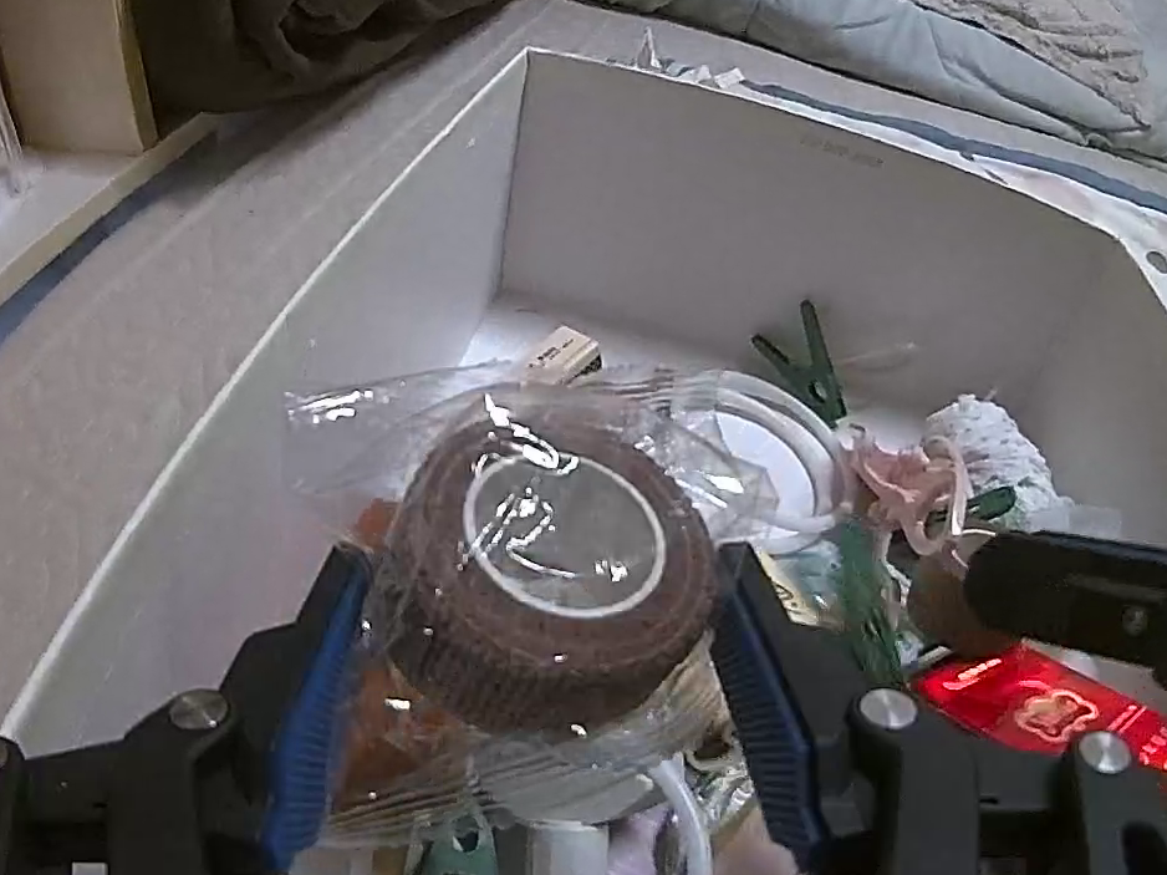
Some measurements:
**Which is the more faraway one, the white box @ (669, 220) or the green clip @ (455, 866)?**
The white box

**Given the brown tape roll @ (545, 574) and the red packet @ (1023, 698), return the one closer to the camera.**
The brown tape roll

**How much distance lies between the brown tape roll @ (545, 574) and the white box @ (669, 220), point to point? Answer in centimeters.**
About 22.9 cm

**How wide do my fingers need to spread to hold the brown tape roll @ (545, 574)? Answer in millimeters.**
About 43 mm

